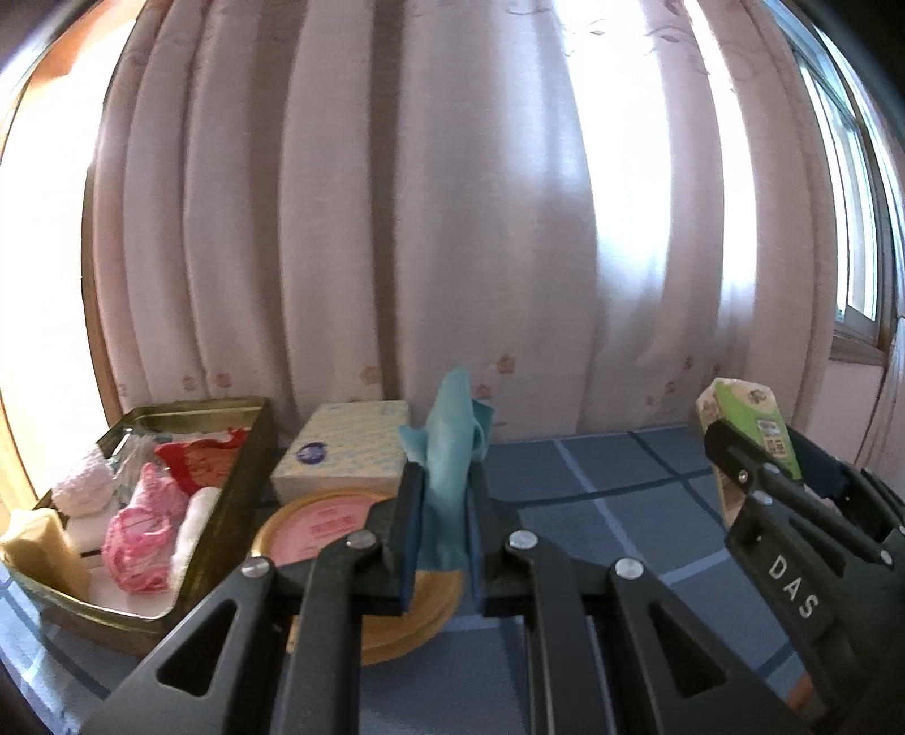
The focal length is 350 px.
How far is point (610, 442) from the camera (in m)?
0.348
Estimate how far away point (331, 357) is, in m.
0.307
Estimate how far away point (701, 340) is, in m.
0.327
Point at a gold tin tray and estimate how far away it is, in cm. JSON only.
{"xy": [227, 534], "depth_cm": 17.3}
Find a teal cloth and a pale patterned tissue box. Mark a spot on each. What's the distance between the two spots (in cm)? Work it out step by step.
Teal cloth: at (453, 440), depth ≈ 11.5 cm
Pale patterned tissue box: at (347, 445), depth ≈ 24.2 cm
Offset across the image ≈ 7.7 cm
Depth offset = 24.2 − 11.5 = 12.7 cm
Total distance = √(offset across the image² + depth offset²) = √(7.7² + 12.7²) = 14.9 cm
